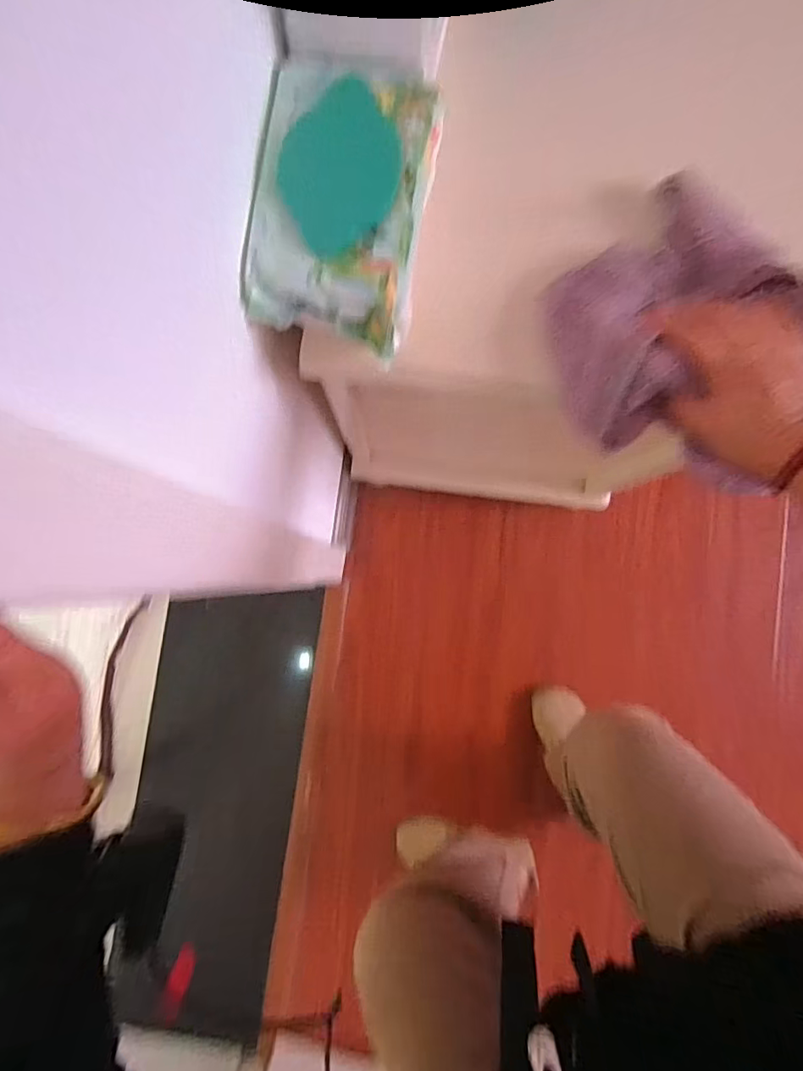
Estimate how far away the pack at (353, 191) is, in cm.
34.1
